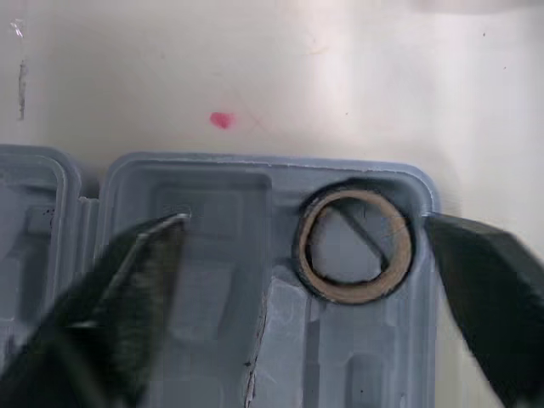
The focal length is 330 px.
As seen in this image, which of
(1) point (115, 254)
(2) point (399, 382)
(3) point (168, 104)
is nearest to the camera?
(1) point (115, 254)

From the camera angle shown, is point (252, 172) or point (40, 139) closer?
point (252, 172)

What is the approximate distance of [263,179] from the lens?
12.1 cm

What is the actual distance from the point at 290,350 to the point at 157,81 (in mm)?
122

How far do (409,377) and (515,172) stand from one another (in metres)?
0.088

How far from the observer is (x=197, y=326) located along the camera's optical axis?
12.4cm

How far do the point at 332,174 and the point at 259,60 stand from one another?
63 millimetres

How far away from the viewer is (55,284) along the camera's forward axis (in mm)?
117

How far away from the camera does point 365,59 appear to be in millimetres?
136

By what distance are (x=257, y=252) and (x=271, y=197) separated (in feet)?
0.070

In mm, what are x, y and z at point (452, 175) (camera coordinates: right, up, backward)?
(71, 11, -130)

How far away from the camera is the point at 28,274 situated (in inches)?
5.18

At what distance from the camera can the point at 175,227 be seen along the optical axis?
9.5cm

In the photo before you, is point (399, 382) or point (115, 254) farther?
point (399, 382)

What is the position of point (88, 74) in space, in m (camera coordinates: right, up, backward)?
(-0.081, 0.057, -0.145)

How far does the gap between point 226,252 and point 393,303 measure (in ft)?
0.207

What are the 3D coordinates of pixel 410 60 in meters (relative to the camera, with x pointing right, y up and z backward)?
(0.057, 0.059, -0.135)

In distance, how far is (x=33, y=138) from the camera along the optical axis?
0.478ft

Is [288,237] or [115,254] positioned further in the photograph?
[288,237]

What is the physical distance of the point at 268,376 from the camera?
12.1cm

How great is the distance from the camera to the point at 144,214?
0.127 m

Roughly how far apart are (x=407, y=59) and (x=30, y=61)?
0.541 feet

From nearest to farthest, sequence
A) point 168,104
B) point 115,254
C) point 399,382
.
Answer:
point 115,254 < point 399,382 < point 168,104
